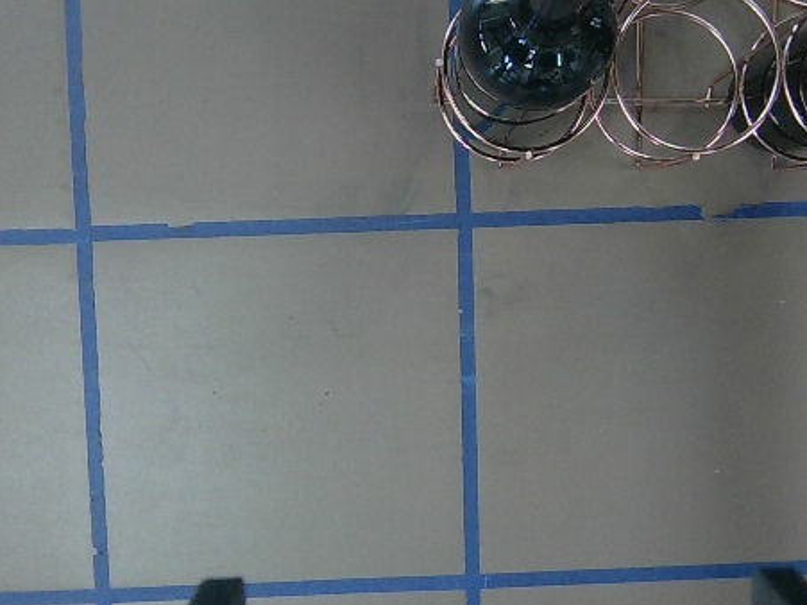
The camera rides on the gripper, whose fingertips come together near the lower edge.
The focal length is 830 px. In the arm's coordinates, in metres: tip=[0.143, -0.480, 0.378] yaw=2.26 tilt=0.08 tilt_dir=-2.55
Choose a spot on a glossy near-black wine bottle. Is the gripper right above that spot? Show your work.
Glossy near-black wine bottle: at (537, 17)
Spot straight below the gripper: (448, 370)
Gap right in the picture ≈ 0.034 m
Gap up in the picture ≈ 0.164 m
Picture right, in the arm's axes = (cos(yaw), sin(yaw)) = (cos(2.26), sin(2.26)) = (-0.636, 0.772)
Picture up, in the arm's axes = (-sin(yaw), cos(yaw)) = (-0.772, -0.636)
Move = gap right · picture right + gap up · picture up = 0.034 · (-0.636, 0.772) + 0.164 · (-0.772, -0.636) = (-0.148, -0.078) m
New position = tip + move = (0.143, -0.480) + (-0.148, -0.078) = (-0.005, -0.558) m
Distance to move = √((-0.148)² + (-0.078)²) = 0.167 m
Lined up (within 0.02 m)? 0.167 ≥ 0.02, so no
